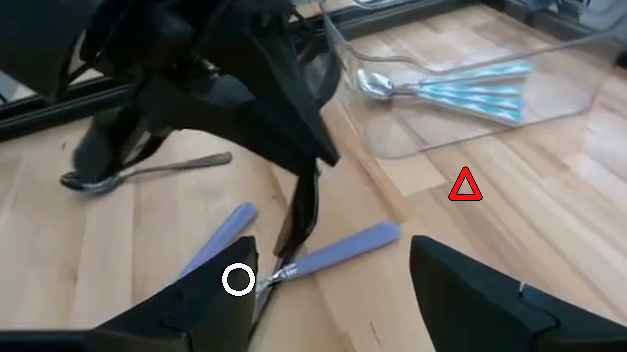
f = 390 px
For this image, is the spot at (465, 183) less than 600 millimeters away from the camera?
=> yes
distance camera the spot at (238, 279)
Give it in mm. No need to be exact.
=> 80 millimeters
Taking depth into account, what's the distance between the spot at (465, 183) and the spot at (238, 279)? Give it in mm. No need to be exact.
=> 296 millimeters
